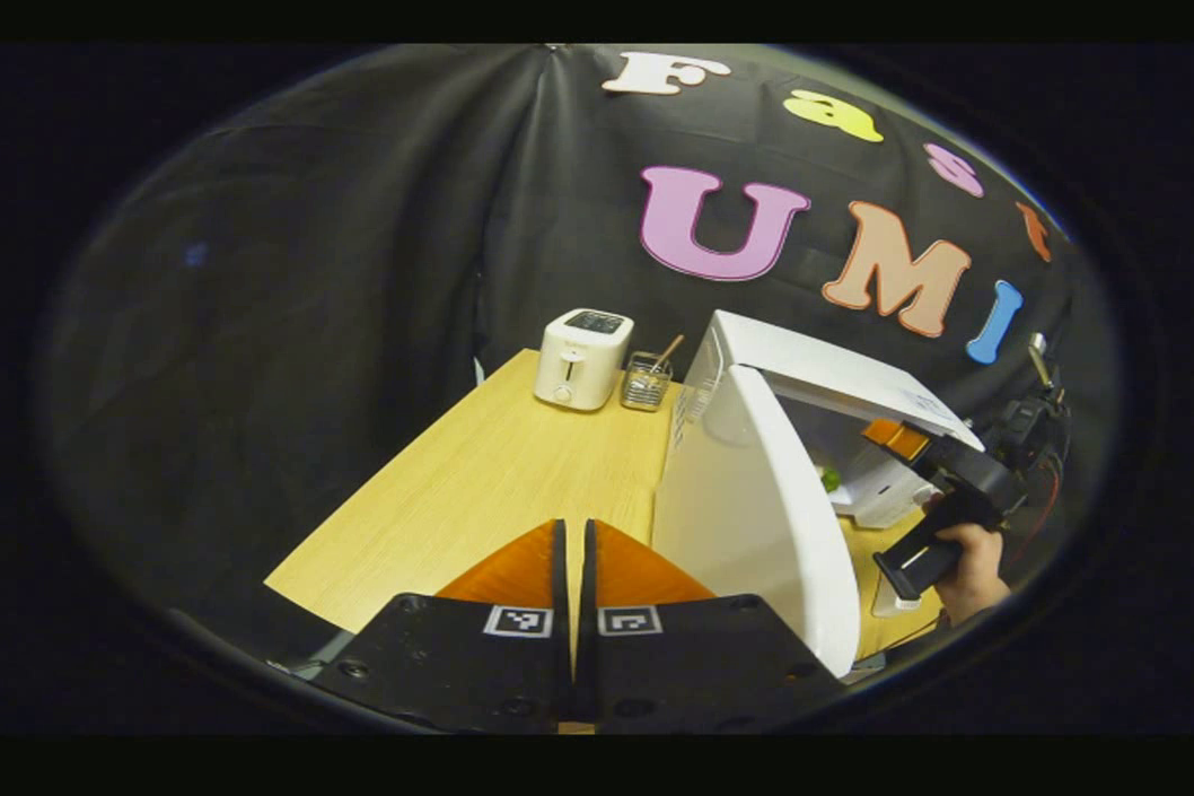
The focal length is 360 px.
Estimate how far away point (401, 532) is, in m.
0.32
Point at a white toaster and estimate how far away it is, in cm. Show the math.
Location: (589, 334)
Endpoints: (540, 349), (620, 367)
Size in pixels = sqrt((620 - 540)^2 + (367 - 349)^2) = 82 px
Physical size ≈ 13.0 cm
Depth = focal length * physical size / size in pixels = 360 * 13.0 / 82 = 57.1 cm
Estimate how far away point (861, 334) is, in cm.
56.0
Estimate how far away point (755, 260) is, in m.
0.57
